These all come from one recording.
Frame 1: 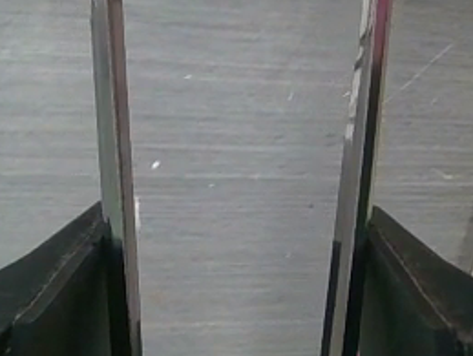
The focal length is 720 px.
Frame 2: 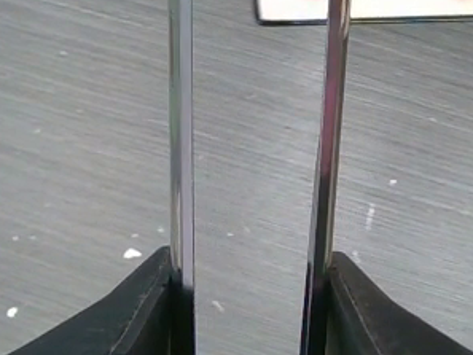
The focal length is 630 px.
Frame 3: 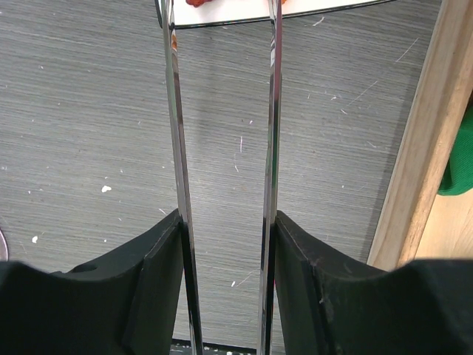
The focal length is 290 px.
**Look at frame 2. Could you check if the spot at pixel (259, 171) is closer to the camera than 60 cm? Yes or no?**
Yes.

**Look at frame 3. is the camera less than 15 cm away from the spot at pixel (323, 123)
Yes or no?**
No.

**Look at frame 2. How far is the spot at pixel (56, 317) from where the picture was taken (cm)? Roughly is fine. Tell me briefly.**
Roughly 43 cm from the viewpoint.

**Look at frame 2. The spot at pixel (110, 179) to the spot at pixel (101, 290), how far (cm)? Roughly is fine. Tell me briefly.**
Estimated: 8 cm.

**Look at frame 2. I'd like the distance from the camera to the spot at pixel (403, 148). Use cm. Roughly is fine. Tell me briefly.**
It's 35 cm away.

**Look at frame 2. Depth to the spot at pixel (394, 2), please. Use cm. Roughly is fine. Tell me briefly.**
It's roughly 31 cm from the lens.

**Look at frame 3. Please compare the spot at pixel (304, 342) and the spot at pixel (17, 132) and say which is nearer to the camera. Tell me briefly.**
That would be the spot at pixel (304, 342).

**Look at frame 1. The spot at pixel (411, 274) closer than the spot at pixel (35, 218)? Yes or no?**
Yes.

